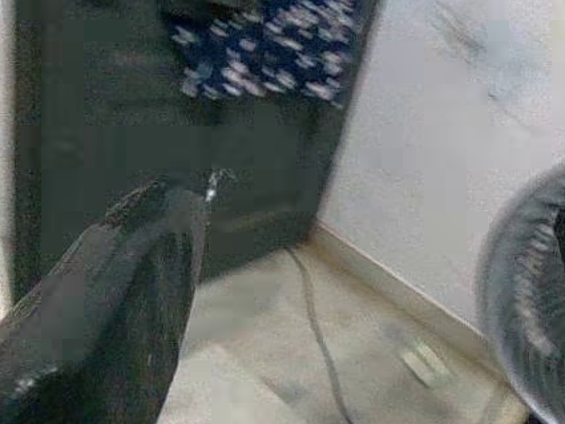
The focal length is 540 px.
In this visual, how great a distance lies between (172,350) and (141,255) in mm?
21

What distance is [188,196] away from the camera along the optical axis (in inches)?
3.57

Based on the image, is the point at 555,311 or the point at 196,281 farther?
the point at 555,311

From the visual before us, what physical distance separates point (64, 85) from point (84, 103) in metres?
0.042

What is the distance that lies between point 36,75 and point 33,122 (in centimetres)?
7.5

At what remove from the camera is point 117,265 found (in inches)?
2.72

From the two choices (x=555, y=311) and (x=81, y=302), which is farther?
(x=555, y=311)

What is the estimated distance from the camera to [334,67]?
1.097 m

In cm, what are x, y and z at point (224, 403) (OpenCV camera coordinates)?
(-10.7, 35.9, 104.6)

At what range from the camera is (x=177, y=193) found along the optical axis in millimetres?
89

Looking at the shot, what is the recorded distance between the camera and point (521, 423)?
60.9cm

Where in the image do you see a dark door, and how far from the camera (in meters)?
[166, 71], 0.952 meters

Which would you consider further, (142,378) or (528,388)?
(528,388)

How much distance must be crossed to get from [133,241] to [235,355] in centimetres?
111.3

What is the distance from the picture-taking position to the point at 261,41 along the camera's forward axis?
98.7 centimetres

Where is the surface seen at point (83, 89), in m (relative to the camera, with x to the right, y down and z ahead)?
(-0.313, -0.194, 0.881)

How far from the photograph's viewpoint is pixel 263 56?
1.017 meters

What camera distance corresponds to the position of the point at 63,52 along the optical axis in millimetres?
836
